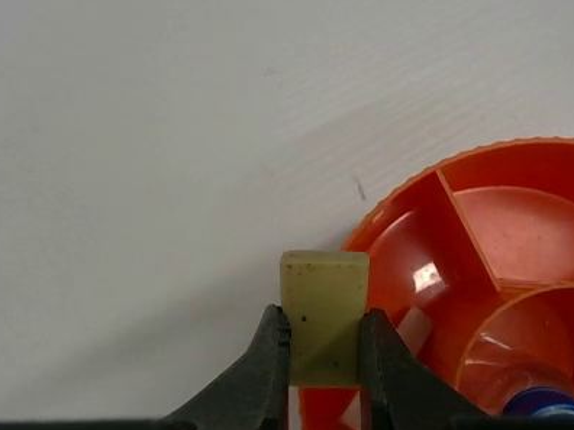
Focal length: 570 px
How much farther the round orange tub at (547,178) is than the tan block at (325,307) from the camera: 2.7 inches.
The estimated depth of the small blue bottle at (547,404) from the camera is 5.1 inches.
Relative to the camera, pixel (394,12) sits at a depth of 10.9 inches.
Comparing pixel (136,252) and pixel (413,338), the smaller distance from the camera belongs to pixel (413,338).
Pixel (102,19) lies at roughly 11.8 inches from the camera.
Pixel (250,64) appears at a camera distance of 11.2 inches.
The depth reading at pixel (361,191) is 10.6 inches.
